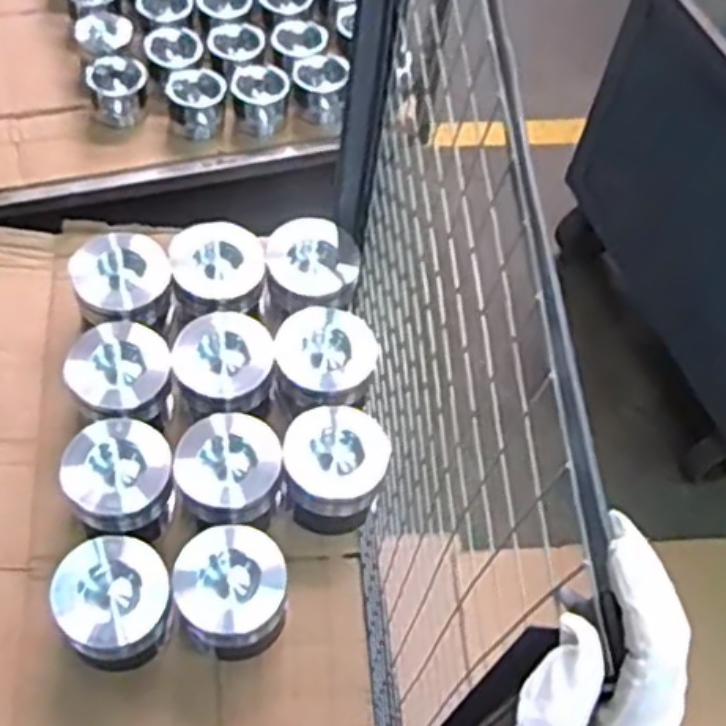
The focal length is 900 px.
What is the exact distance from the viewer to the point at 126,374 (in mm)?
1022

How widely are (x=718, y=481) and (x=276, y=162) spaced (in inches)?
43.67

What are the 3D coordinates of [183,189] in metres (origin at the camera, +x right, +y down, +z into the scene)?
(-0.373, -0.356, 1.892)

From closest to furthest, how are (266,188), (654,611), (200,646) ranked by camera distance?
(654,611) < (200,646) < (266,188)

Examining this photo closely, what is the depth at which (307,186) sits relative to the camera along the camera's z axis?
6.707ft

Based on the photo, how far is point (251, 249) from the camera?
3.689ft

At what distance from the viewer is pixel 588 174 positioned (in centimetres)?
186.4

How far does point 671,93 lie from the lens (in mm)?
1604

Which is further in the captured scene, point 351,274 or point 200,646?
point 351,274

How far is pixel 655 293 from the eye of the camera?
1.791m

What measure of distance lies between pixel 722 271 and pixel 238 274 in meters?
0.905

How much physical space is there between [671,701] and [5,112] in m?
1.869

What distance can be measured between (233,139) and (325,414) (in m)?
1.074

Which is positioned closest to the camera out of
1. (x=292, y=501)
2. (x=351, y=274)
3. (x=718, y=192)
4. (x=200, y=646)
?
(x=200, y=646)

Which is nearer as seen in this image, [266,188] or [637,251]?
[637,251]

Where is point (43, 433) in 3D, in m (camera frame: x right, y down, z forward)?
(-0.381, 0.084, 1.056)

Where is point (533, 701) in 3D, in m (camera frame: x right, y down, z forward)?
(0.067, 0.133, 0.347)

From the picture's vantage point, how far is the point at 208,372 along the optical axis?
1.037 meters

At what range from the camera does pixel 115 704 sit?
0.893 metres

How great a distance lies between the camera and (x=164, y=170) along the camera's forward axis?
6.082 feet

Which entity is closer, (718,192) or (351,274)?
(351,274)

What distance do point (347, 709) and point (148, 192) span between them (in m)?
1.242

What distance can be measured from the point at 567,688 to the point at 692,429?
159.1 cm
